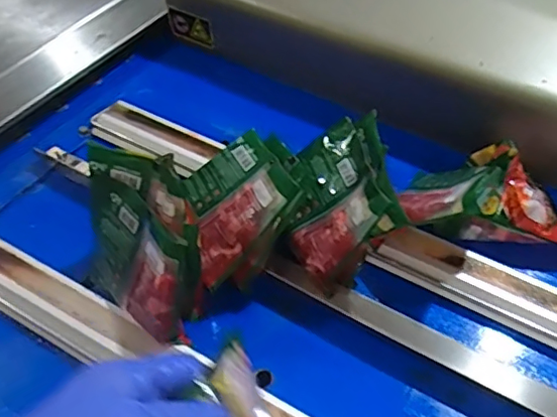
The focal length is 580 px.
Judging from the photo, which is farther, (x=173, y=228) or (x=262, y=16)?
(x=262, y=16)

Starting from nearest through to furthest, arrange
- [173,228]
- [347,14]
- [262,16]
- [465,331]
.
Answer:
1. [173,228]
2. [465,331]
3. [262,16]
4. [347,14]

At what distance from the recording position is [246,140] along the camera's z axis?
22.77 inches

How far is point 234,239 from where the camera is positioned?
530 millimetres

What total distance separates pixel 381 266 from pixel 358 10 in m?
0.454

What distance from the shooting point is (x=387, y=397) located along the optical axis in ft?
1.644

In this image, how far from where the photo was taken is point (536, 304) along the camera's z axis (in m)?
0.534

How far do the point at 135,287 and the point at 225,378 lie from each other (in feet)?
0.746

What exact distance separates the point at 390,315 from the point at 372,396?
3.12 inches

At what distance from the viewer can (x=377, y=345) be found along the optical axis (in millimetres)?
550

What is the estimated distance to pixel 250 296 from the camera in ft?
1.849

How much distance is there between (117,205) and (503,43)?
0.608 meters

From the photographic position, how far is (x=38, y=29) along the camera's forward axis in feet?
2.583

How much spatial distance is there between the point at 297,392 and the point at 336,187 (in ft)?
0.633

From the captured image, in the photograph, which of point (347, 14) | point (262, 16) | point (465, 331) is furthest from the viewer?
point (347, 14)

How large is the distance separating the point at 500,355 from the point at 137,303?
329mm

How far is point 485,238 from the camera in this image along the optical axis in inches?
22.88

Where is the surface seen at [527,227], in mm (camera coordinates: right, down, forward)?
(251, 19, 572)

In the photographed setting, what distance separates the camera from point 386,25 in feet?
2.818

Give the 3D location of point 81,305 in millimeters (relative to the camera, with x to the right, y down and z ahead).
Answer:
(-182, 90, 552)

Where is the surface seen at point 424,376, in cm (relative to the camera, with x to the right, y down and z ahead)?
(13.6, 15.7, 53.4)

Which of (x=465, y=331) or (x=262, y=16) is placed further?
(x=262, y=16)

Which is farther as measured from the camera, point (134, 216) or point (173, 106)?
point (173, 106)
